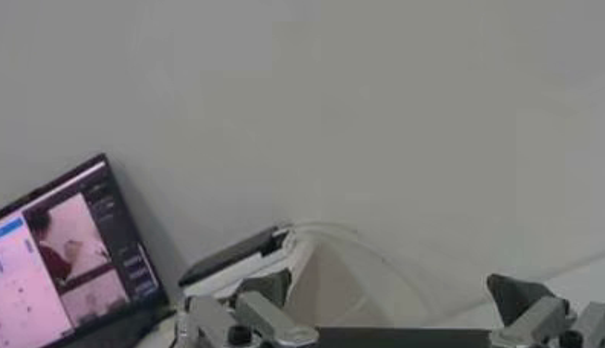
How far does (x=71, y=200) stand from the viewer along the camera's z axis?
82.4 centimetres

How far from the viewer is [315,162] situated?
723 millimetres

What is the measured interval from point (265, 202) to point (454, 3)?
0.39 m

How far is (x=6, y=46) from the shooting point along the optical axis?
31.63 inches

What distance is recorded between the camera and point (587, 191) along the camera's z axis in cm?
62.6

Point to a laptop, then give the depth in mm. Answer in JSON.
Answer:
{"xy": [48, 275], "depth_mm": 862}

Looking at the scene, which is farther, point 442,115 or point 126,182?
point 126,182

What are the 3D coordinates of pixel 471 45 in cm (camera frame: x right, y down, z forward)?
(21.6, -16.5, 61.5)

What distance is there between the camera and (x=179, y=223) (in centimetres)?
82.0

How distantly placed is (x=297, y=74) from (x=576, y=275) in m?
0.47

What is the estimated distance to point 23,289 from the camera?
886mm

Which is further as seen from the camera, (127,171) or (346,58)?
(127,171)

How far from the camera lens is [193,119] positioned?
2.482ft

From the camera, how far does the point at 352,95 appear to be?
2.228ft

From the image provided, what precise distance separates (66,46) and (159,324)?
0.42 metres

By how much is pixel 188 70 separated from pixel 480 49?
0.40m

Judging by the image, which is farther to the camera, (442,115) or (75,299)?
(75,299)

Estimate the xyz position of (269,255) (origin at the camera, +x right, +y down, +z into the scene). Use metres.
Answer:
(-0.042, 0.112, 0.709)
